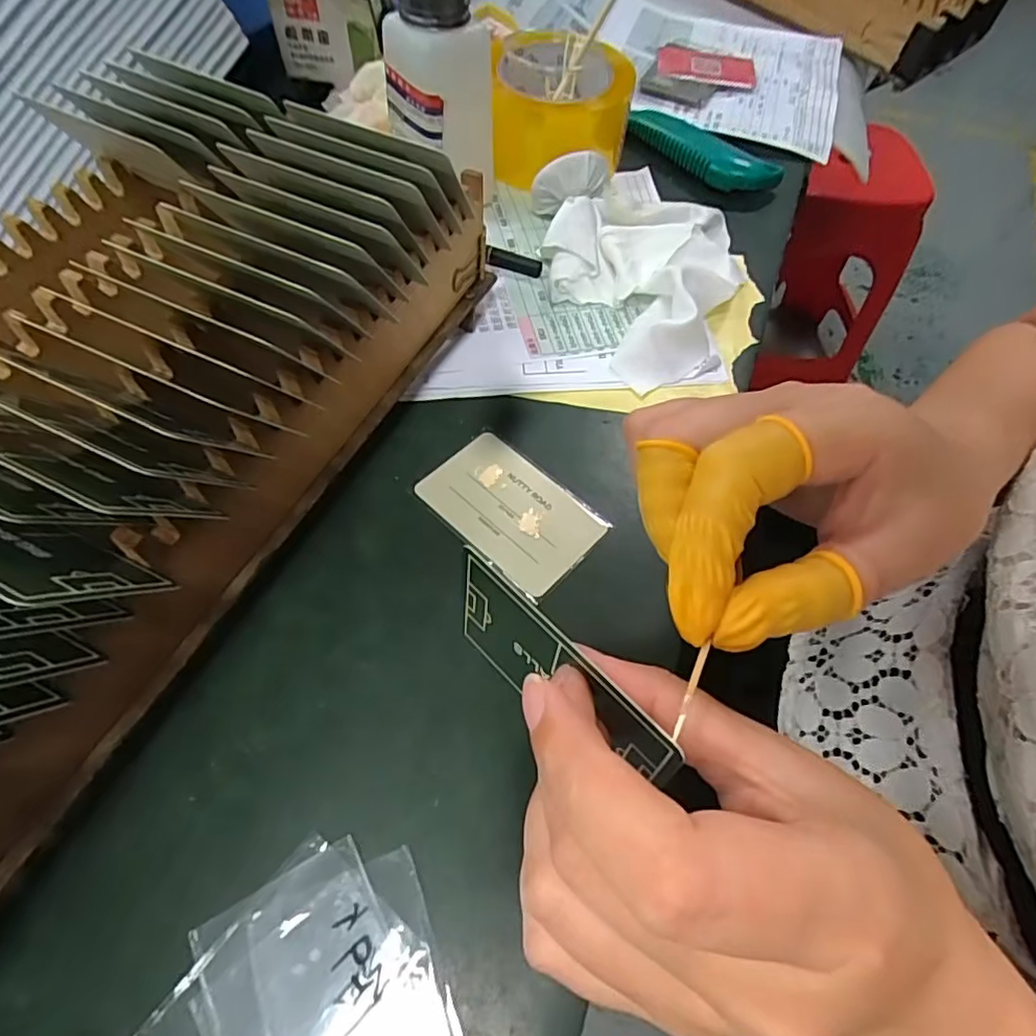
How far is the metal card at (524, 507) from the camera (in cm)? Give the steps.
Edge pixels: (449, 457), (574, 568)
True span ≈ 8.2 cm
Span in the image = sqrt((574 - 449)^2 + (568 - 457)^2) = 167 px
Focal length ≈ 600 px
Depth = focal length * true span / span in the image = 600 * 8.2 / 167 = 29.5 cm
